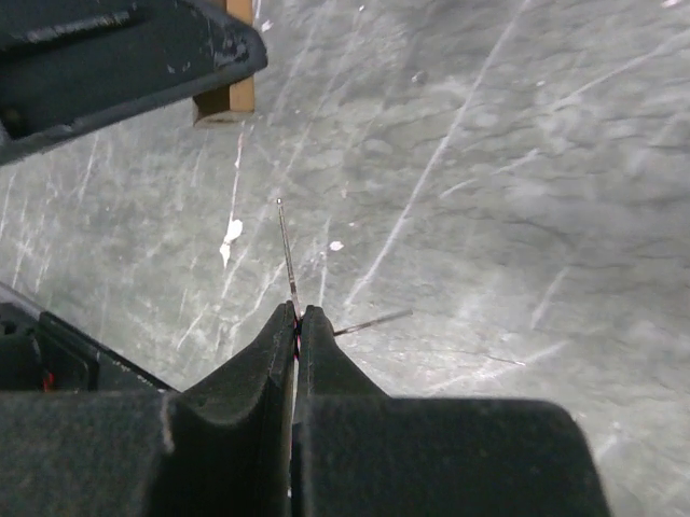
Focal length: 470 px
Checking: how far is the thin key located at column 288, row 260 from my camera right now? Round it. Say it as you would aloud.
twenty-eight centimetres
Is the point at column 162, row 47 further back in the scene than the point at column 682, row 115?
no
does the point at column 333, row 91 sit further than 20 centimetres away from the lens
yes
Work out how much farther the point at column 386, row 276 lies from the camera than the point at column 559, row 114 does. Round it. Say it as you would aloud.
five centimetres
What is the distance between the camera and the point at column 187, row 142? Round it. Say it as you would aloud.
thirty-two centimetres
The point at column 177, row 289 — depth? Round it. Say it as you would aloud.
thirty-three centimetres
